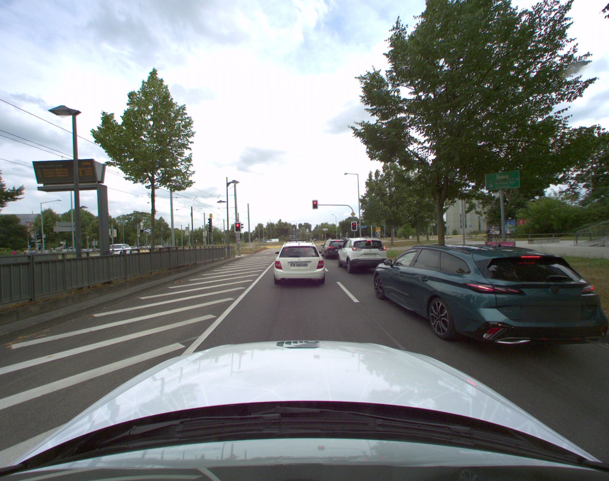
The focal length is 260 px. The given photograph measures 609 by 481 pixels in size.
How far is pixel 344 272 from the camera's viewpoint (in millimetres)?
11950

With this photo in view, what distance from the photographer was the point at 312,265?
8472mm

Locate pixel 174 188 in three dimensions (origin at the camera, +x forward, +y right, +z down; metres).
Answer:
(10.87, -5.49, -2.16)

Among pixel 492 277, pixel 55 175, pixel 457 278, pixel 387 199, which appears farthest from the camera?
pixel 387 199

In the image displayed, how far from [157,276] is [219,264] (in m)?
5.93

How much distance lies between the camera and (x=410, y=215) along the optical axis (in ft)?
131

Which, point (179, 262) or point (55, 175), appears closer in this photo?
point (55, 175)

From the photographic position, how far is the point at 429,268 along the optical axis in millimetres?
4662

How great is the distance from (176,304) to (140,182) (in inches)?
275

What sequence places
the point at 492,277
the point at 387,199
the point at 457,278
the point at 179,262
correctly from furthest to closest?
the point at 387,199, the point at 179,262, the point at 457,278, the point at 492,277

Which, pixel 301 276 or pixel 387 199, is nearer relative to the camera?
pixel 301 276

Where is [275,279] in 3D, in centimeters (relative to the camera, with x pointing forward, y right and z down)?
(1023, -116, 150)

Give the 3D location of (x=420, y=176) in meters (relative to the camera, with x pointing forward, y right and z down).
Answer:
(10.81, 4.64, -2.52)

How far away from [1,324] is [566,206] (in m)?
58.0

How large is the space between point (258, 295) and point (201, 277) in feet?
15.9

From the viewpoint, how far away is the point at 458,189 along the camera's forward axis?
38.6 feet

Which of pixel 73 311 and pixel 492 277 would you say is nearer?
pixel 492 277

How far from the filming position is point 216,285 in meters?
9.03

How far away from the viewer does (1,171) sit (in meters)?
24.5

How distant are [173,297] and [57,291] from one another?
2.41m

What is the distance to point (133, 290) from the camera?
7.51m

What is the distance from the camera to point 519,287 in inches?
132

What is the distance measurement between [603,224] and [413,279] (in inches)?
1936
